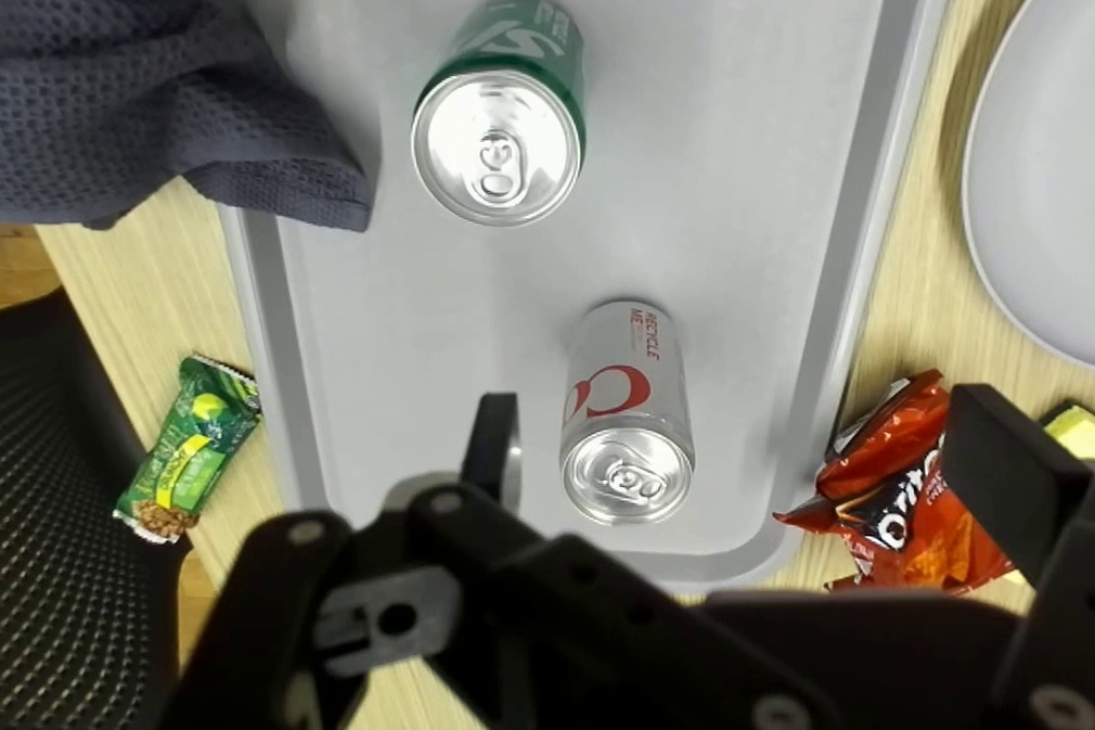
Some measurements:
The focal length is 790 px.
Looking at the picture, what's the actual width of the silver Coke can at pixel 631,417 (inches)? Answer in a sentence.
The breadth of the silver Coke can at pixel 631,417 is about 2.1 inches.
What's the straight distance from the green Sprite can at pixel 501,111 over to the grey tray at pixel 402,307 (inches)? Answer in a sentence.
The straight-line distance between the green Sprite can at pixel 501,111 and the grey tray at pixel 402,307 is 7.2 inches.
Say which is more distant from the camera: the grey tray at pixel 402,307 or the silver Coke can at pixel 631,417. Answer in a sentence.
Given the grey tray at pixel 402,307 and the silver Coke can at pixel 631,417, the farther one from the lens is the grey tray.
